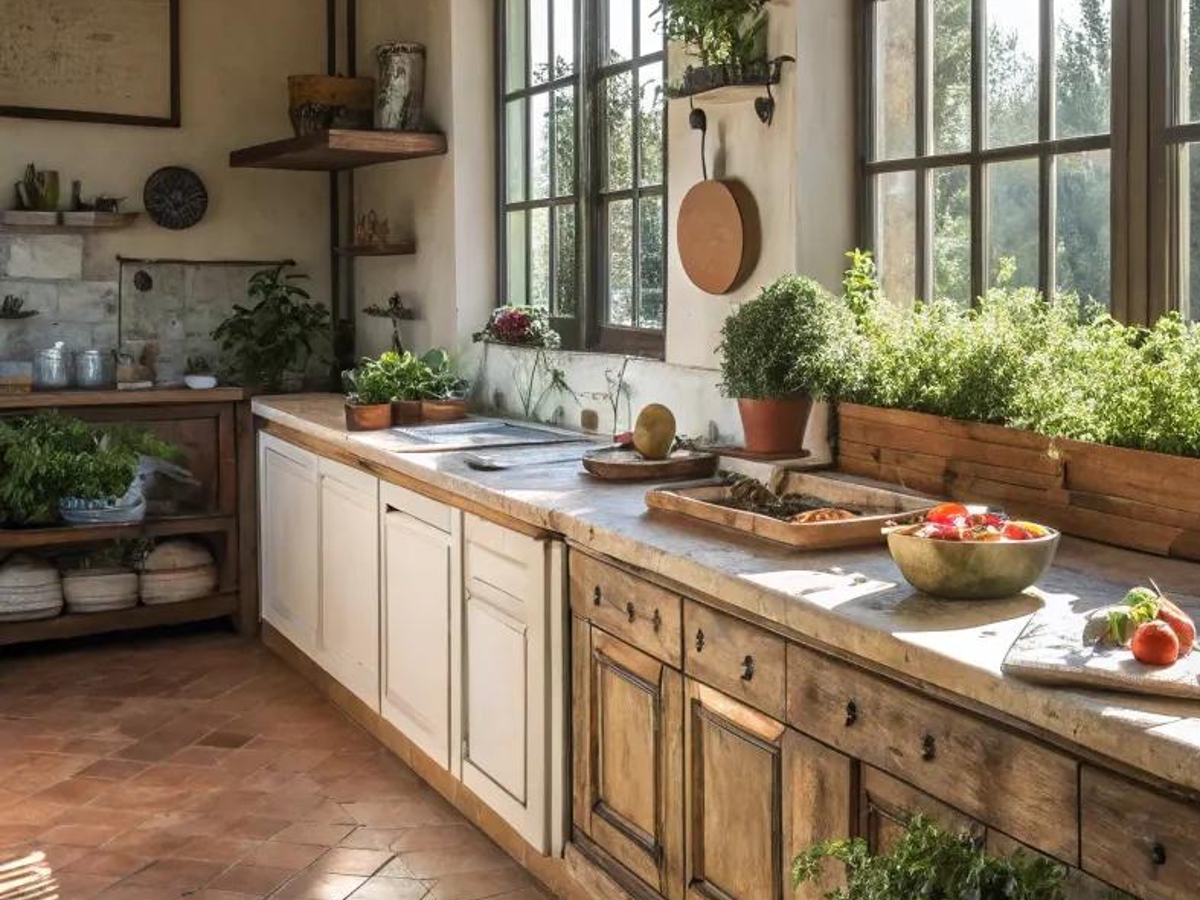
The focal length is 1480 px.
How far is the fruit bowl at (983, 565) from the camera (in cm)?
235.5
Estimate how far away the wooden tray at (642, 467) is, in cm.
374.6
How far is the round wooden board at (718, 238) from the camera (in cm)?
410.9
